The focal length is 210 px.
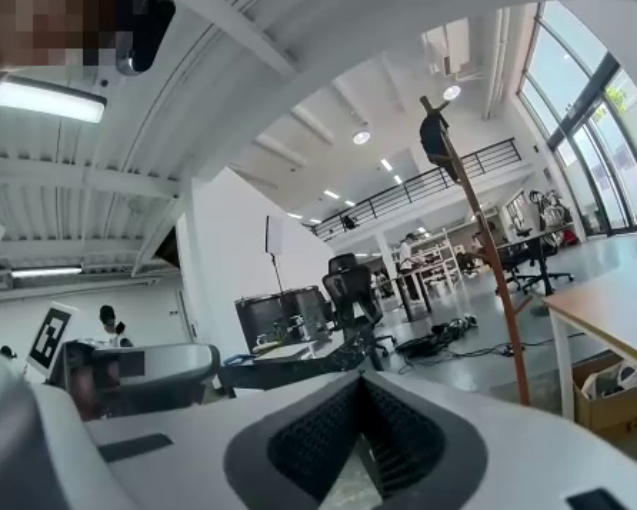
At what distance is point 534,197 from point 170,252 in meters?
5.669

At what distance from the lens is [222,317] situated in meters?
2.022

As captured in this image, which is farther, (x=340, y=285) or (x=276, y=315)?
(x=276, y=315)

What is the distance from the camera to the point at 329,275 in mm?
2283

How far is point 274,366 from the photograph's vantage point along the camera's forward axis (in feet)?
3.405

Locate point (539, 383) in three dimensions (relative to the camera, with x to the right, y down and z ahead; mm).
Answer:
(1165, 704, 671)

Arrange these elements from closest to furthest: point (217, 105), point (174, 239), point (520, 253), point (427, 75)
point (217, 105)
point (520, 253)
point (174, 239)
point (427, 75)

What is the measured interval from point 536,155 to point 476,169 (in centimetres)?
181.9

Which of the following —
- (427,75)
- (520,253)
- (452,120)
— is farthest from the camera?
(452,120)

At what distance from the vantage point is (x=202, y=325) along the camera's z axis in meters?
2.586

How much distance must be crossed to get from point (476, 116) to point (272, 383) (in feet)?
26.962

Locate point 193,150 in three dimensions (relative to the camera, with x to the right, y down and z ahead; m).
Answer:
(-1.355, -1.098, 2.119)

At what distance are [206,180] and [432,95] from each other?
6.381m

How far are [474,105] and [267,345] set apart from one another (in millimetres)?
8061

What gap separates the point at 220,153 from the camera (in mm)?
1983

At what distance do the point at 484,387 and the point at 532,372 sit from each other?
298 millimetres

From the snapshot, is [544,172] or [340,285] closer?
[340,285]

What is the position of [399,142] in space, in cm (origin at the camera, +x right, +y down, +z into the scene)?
(243.6, -365.3, 615.2)

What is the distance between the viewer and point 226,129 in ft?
6.089

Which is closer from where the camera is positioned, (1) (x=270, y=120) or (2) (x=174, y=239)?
(1) (x=270, y=120)

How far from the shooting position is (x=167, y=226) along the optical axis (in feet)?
9.438

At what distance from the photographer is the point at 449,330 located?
73.92 inches

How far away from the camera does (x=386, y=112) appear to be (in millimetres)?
5645
